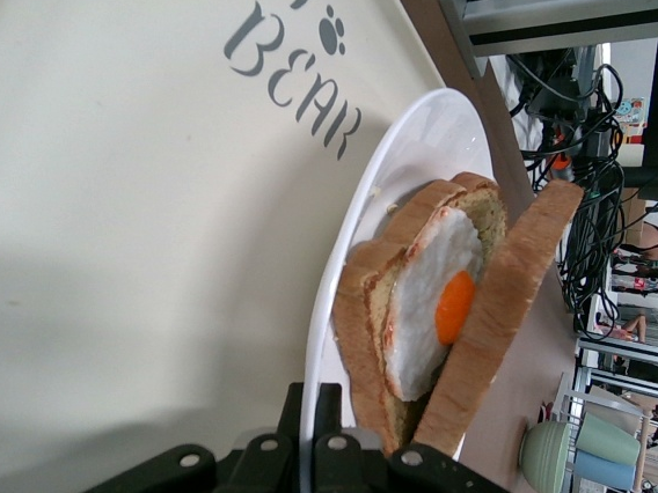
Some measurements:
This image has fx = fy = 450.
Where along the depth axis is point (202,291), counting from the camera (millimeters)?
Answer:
About 150 mm
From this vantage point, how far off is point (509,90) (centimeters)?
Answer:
About 41.6 cm
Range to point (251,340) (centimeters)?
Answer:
About 17.2 cm
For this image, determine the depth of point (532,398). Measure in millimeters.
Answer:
About 702 mm
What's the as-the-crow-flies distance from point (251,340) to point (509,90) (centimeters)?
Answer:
About 36.5 cm
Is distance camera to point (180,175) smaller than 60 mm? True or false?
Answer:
False
